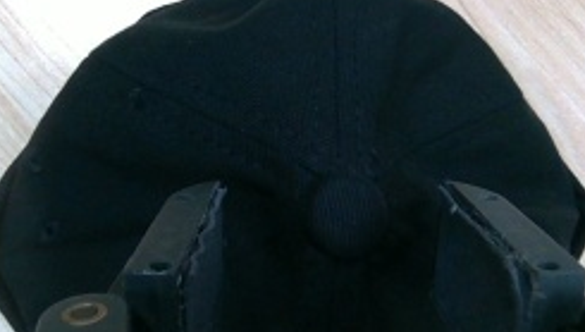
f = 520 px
A string stretched from the spot at 476,134 to the small covered button at pixel 349,216 would measure 4.4 cm.
From the lens, the black baseball cap at pixel 297,118 is about 11.8 cm away.
As the crow flies, the black baseball cap at pixel 297,118 to the spot at 340,328 is 4.8 cm.
By my estimate, the small covered button at pixel 349,216 is 11.0 cm from the camera.
A string stretched from the spot at 543,3 to the spot at 161,149 would measure 19.4 cm.
